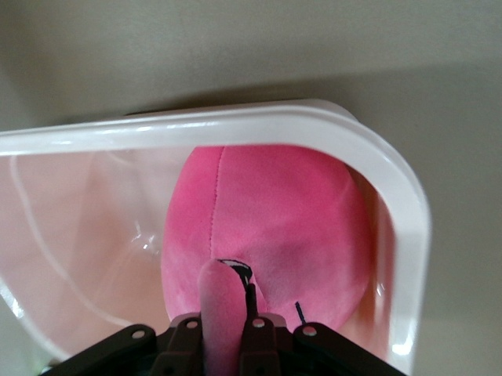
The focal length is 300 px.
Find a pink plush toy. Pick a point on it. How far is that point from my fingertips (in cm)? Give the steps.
Where the fingertips would meet: pixel (233, 299), depth ≈ 16.4 cm
Pink plush toy: pixel (279, 211), depth ≈ 16.9 cm
Forward = object depth − fingertip depth = 16.9 − 16.4 = 0.5 cm
Right of the fingertips ≈ 2.6 cm
Down from the fingertips ≈ -4.8 cm
Distance = √(forward² + right² + down²) = √(0.5² + 2.6² + (-4.8)²) = 5.5 cm
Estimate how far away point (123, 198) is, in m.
0.345
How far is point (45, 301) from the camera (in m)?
0.296
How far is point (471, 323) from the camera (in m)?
0.295
